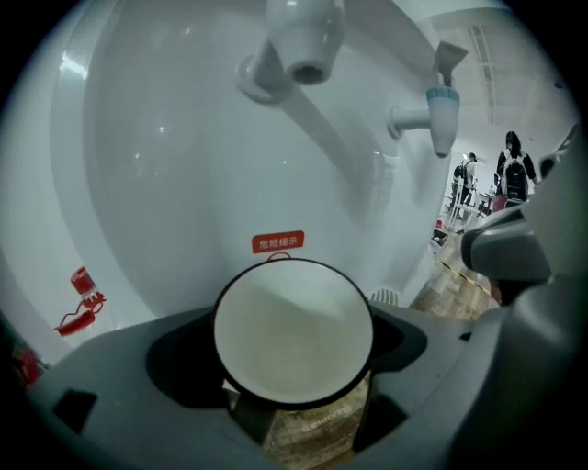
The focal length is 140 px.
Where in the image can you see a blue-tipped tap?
(441, 100)

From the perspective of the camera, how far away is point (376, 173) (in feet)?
0.298

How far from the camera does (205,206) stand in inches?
2.22

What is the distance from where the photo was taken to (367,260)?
0.123 meters

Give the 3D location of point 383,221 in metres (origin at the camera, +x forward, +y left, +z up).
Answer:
(0.113, -0.081, 0.012)

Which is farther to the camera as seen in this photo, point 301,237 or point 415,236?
point 415,236

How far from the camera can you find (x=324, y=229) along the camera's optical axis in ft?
0.296

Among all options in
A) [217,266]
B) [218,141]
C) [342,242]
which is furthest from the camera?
[342,242]

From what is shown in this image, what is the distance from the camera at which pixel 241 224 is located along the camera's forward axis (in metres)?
0.067

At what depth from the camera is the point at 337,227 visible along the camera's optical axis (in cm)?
9.4

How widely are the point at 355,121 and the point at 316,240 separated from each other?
8.1cm

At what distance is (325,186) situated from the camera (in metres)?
0.079

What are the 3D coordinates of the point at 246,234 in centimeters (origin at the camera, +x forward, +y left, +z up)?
(7.0, 2.5, 0.0)

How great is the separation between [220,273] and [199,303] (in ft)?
0.100

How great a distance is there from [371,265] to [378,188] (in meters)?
0.077

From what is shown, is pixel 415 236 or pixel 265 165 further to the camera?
pixel 415 236

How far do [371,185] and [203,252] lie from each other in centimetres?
11.8

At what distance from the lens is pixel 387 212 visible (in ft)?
0.365
